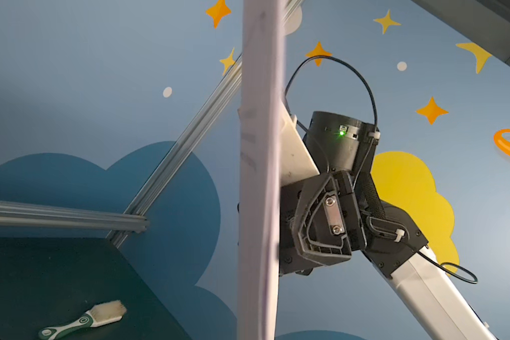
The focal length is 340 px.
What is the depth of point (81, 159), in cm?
68.2
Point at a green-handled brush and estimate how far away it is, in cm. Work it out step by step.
Location: (105, 313)
Endpoints: (38, 333), (125, 307)
Size in pixels = sqrt((125 - 38)^2 + (333 - 307)^2) = 91 px
Real size ≈ 16.6 cm
Depth = focal length * real size / size in pixels = 340 * 16.6 / 91 = 62.0 cm
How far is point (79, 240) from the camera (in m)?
0.805
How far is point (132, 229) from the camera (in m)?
0.882
